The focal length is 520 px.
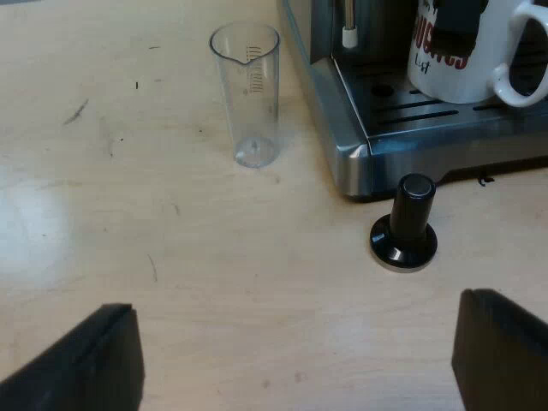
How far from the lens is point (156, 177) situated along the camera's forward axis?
1.483ft

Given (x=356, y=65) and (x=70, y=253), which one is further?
(x=356, y=65)

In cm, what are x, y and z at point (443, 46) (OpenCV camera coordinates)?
(7.7, -8.1, 24.7)

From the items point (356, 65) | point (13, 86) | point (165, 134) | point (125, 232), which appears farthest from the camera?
point (13, 86)

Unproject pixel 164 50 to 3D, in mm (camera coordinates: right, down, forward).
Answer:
(-128, -184, 574)

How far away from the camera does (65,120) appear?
1.653 feet

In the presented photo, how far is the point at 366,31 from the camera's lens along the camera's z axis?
439mm

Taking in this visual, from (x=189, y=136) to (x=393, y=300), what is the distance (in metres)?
0.242

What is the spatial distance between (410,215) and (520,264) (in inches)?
4.02

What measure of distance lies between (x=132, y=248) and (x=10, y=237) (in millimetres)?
100

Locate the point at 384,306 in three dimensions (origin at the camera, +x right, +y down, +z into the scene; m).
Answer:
(0.073, 0.062, 0.366)

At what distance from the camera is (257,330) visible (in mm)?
357

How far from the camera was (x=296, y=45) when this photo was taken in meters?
0.502

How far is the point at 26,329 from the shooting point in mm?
363

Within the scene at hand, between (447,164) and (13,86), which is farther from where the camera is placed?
(13,86)

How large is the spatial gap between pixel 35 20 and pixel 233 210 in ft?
1.284

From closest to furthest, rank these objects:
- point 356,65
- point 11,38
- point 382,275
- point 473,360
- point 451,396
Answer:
point 473,360, point 451,396, point 382,275, point 356,65, point 11,38

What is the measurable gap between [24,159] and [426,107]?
1.156ft

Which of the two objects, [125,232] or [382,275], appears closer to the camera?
[382,275]

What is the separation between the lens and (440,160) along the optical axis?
404 mm

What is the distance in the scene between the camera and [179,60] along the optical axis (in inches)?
22.10

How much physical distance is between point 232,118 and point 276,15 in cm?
24.5

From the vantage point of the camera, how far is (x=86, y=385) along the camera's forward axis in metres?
0.090
